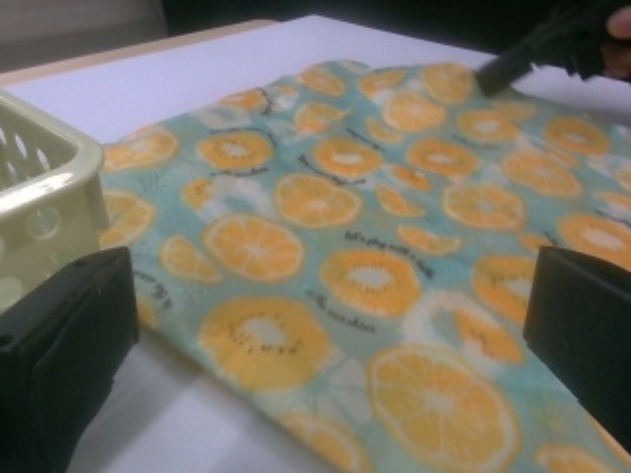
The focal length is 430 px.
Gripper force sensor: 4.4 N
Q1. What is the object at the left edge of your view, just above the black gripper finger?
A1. It is a pale green plastic basket with holes in its sides.

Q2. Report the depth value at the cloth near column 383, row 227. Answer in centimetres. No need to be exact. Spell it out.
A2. Twenty-four centimetres

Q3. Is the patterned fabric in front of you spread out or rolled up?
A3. Spread out

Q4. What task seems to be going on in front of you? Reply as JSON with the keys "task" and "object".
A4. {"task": "handling or folding a cloth on a table", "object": "fruit-patterned cloth"}

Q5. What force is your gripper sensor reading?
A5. 4.4 N

